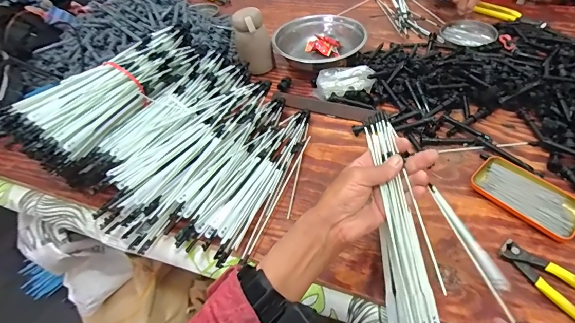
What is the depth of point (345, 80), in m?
0.70
